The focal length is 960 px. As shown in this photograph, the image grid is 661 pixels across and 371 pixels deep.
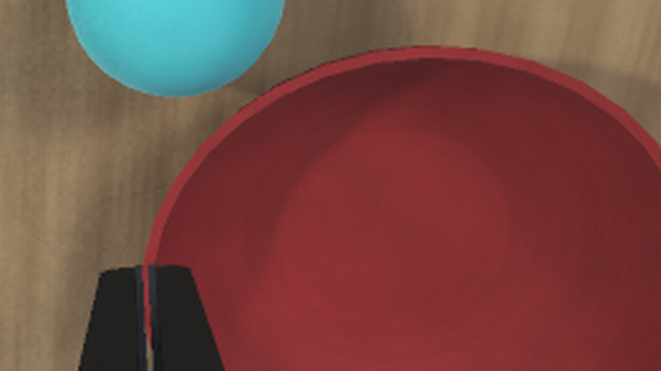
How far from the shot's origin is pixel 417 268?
0.32 meters

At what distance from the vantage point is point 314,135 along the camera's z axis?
0.29 metres

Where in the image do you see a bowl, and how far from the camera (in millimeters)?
(432, 273), 320 millimeters

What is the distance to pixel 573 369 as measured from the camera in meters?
0.32

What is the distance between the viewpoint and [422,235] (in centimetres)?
31.3

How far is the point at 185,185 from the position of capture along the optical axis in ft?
0.85

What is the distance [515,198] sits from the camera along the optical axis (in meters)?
0.31
